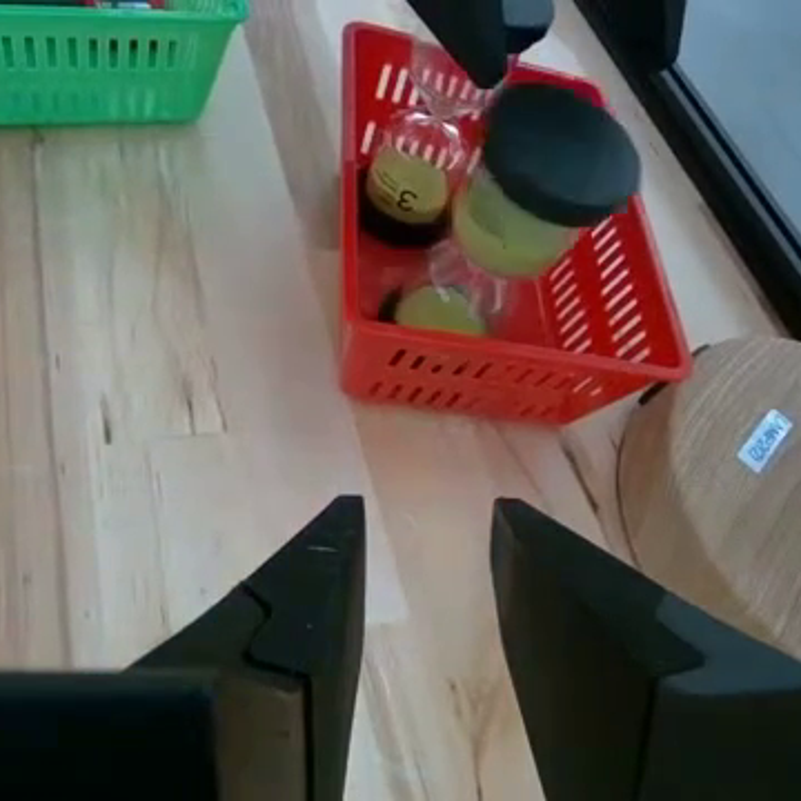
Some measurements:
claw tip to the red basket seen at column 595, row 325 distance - 187 millimeters.
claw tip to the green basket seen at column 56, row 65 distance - 238 millimeters.
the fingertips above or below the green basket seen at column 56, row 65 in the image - Below.
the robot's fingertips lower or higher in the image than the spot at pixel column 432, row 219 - Lower.
